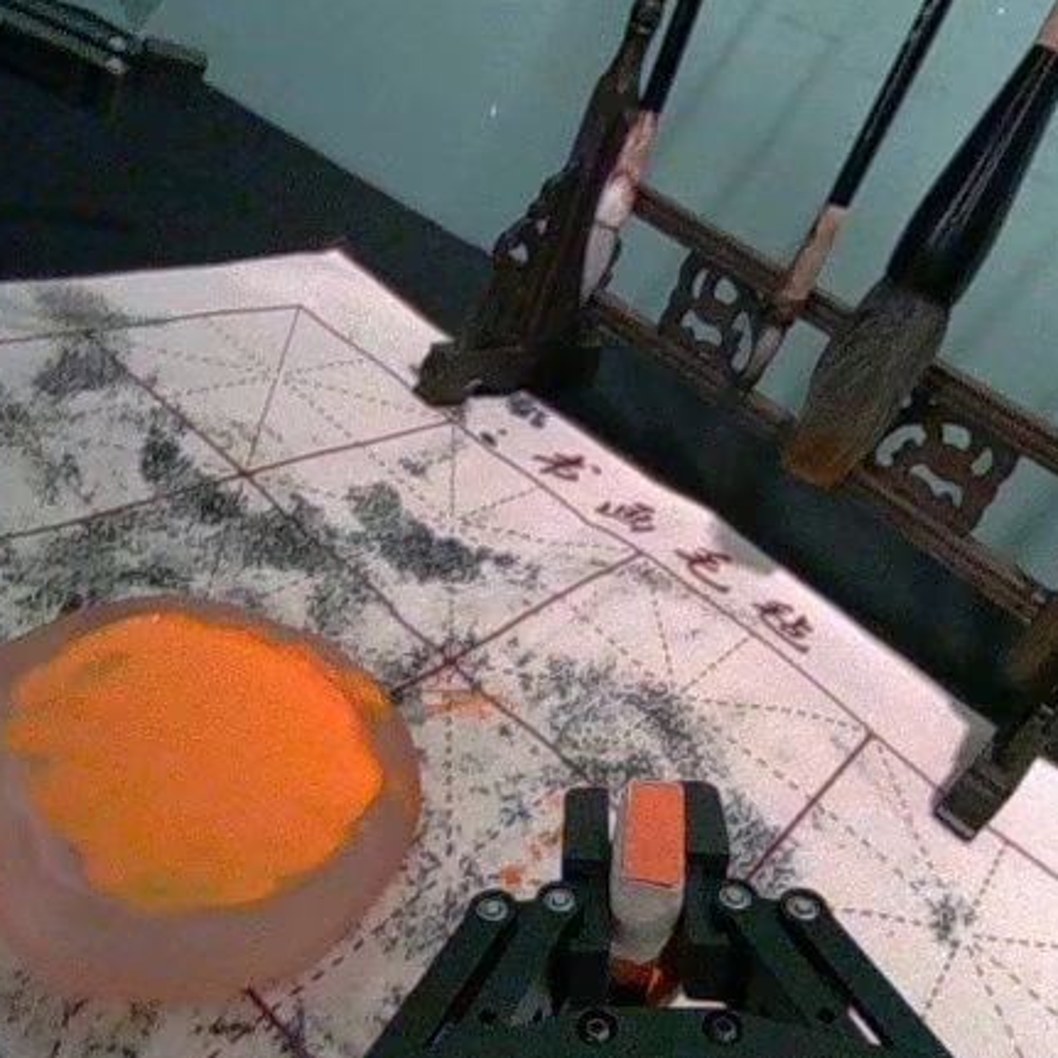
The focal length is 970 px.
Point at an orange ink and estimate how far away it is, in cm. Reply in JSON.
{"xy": [197, 752], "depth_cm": 20.7}
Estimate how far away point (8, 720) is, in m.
0.199
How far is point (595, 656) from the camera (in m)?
0.299
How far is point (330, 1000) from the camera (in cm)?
19.0
